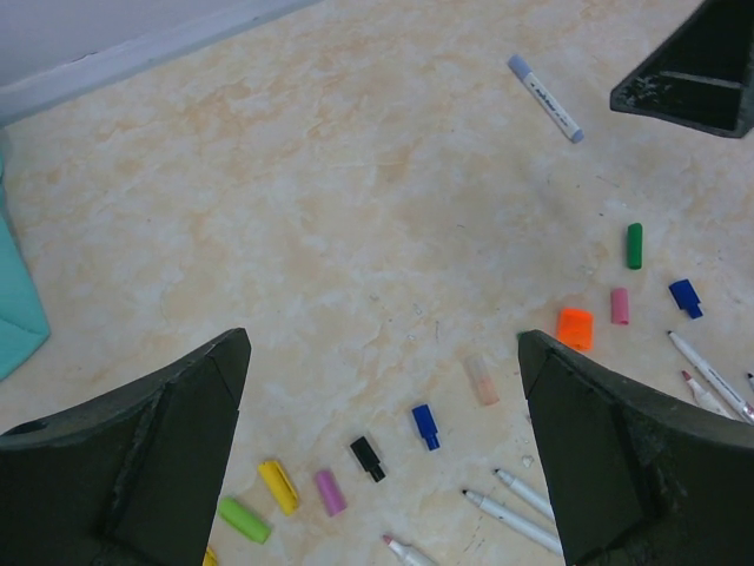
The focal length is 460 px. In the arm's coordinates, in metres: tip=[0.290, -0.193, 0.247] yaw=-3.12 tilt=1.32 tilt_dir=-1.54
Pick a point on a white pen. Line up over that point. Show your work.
White pen: pixel (496, 509)
Spot straight below the gripper: (399, 438)
Error right in the image ≈ 0.069 m
Error up in the image ≈ -0.050 m
Image right, in the arm's axes = (cos(yaw), sin(yaw)) = (cos(-3.12), sin(-3.12)) = (-1.000, -0.022)
Image up, in the arm's axes = (-sin(yaw), cos(yaw)) = (0.022, -1.000)
Move = error right * image right + error up * image up = 0.069 * (-1.000, -0.022) + (-0.050) * (0.022, -1.000) = (-0.070, 0.048) m
New position = tip + move = (0.290, -0.193) + (-0.070, 0.048) = (0.220, -0.145) m
Length of the move = sqrt((-0.070)^2 + 0.048^2) = 0.085 m
Lined up before moving (within 0.02 m)? 0.085 >= 0.02, so no
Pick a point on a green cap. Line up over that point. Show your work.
Green cap: pixel (247, 524)
Spot straight below the gripper: (399, 438)
Error right in the image ≈ -0.108 m
Error up in the image ≈ -0.060 m
Image right, in the arm's axes = (cos(yaw), sin(yaw)) = (cos(-3.12), sin(-3.12)) = (-1.000, -0.022)
Image up, in the arm's axes = (-sin(yaw), cos(yaw)) = (0.022, -1.000)
Move = error right * image right + error up * image up = -0.108 * (-1.000, -0.022) + (-0.060) * (0.022, -1.000) = (0.107, 0.062) m
New position = tip + move = (0.290, -0.193) + (0.107, 0.062) = (0.397, -0.131) m
Length of the move = sqrt(0.107^2 + 0.062^2) = 0.124 m
Lined up before moving (within 0.02 m)? 0.124 >= 0.02, so no
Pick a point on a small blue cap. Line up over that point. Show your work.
Small blue cap: pixel (428, 429)
Spot straight below the gripper: (399, 438)
Error right in the image ≈ 0.022 m
Error up in the image ≈ 0.006 m
Image right, in the arm's axes = (cos(yaw), sin(yaw)) = (cos(-3.12), sin(-3.12)) = (-1.000, -0.022)
Image up, in the arm's axes = (-sin(yaw), cos(yaw)) = (0.022, -1.000)
Move = error right * image right + error up * image up = 0.022 * (-1.000, -0.022) + 0.006 * (0.022, -1.000) = (-0.022, -0.006) m
New position = tip + move = (0.290, -0.193) + (-0.022, -0.006) = (0.268, -0.199) m
Length of the move = sqrt((-0.022)^2 + (-0.006)^2) = 0.023 m
Lined up before moving (within 0.02 m)? 0.023 >= 0.02, so no
